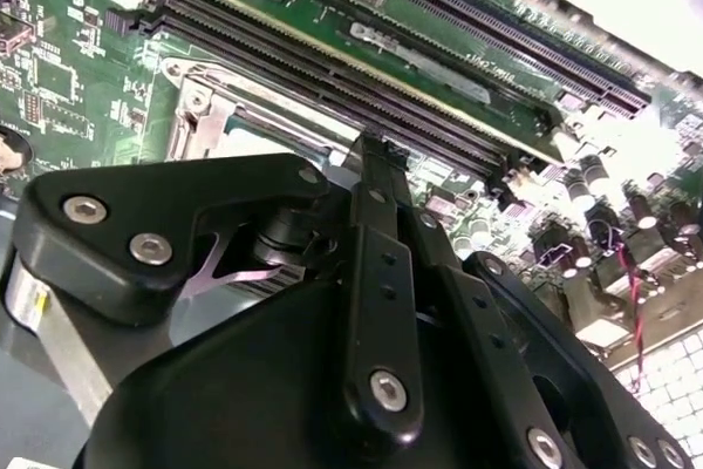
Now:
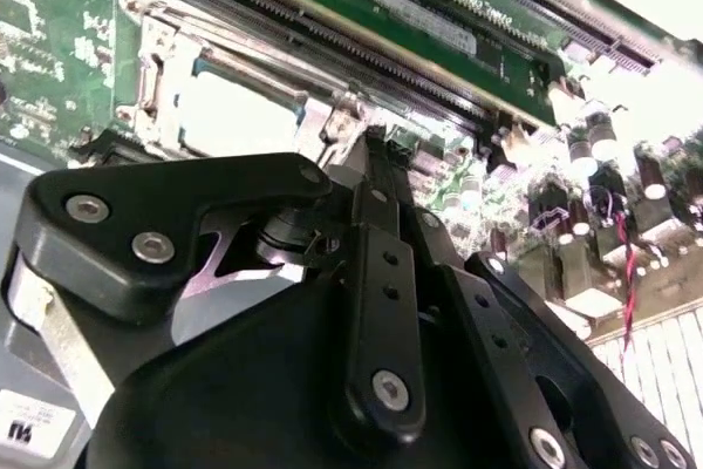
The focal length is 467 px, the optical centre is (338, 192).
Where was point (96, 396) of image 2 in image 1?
on the gripper
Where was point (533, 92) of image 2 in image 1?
[540, 134]
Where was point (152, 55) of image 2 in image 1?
[187, 114]
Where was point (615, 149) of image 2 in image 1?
[608, 186]
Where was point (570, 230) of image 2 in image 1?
[573, 265]
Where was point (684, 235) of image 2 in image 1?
[677, 261]
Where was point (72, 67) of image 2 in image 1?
[104, 127]
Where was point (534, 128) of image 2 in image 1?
[544, 163]
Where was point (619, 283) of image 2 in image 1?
[621, 314]
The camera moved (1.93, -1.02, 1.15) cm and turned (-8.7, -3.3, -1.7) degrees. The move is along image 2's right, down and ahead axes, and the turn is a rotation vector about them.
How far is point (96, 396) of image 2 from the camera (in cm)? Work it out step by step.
Same point in image 1: it moves with the camera, so can't triangulate
Depth ~ 6.5 cm
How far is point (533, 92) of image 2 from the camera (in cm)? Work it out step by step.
Same point in image 1: (540, 134)
Lens distortion: small
Corrected for the turn = (540, 134) rotated by (8.7, 3.3, 1.7) degrees = (583, 64)
Shift in x = 583 - 533 = 50 px
Pixels from centre = 583 - 338 = 245 px
Depth = (focal length * move right - pixels from centre * move ahead) / shift = (467 * 1.93 - 245 * 1.15) / 50 = (901.31 - 281.75) / 50 = 619.56 / 50 = 12.4 cm
